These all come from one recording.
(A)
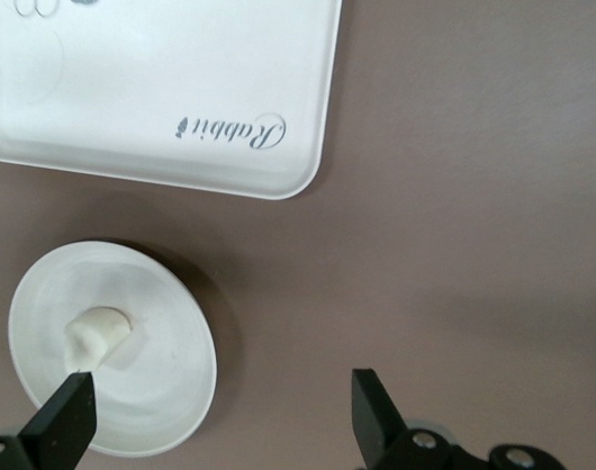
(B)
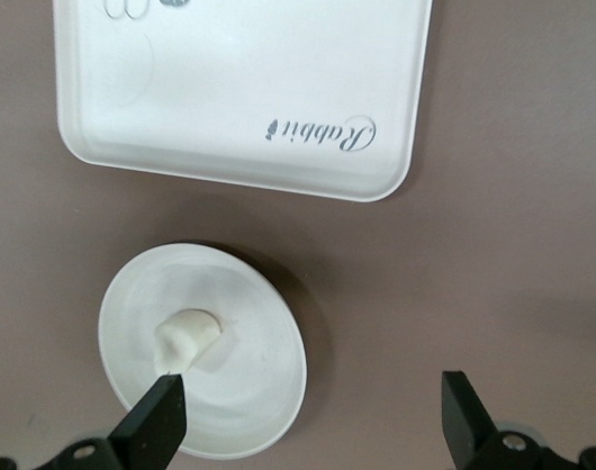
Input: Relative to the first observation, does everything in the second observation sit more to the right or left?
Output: Right
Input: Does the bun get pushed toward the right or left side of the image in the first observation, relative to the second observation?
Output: Left
